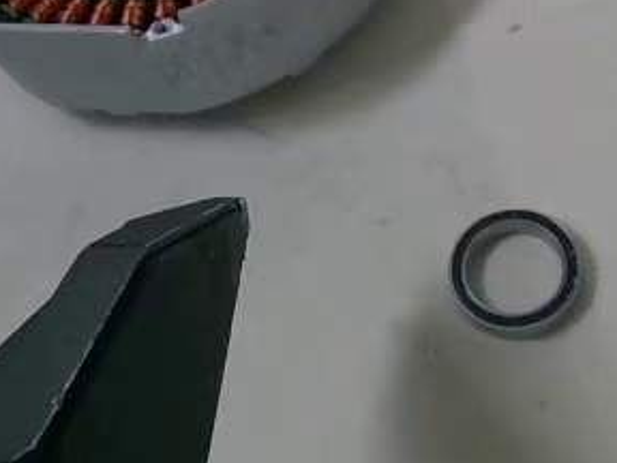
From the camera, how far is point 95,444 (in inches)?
2.75

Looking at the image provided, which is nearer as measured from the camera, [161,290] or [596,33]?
[161,290]

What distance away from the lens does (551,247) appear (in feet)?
0.430

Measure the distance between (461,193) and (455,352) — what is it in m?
0.027

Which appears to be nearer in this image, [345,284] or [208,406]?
[208,406]

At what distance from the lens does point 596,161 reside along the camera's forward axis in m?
0.136

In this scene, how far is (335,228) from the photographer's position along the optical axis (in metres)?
0.145

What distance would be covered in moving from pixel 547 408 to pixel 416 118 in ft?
0.183

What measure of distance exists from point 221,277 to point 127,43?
6.0 cm

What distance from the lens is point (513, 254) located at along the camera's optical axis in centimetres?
13.3

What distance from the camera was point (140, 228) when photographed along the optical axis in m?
0.091

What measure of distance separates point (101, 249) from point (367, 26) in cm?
9.5

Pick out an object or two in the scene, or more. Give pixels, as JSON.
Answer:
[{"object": "small loose ring", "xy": [517, 271]}]

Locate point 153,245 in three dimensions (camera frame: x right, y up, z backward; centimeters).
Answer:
(-1.4, -0.1, -8.4)

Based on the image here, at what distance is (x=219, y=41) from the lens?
142 millimetres

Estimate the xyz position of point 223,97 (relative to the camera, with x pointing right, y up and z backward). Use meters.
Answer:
(-0.015, 0.024, -0.154)

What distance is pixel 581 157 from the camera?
137 mm
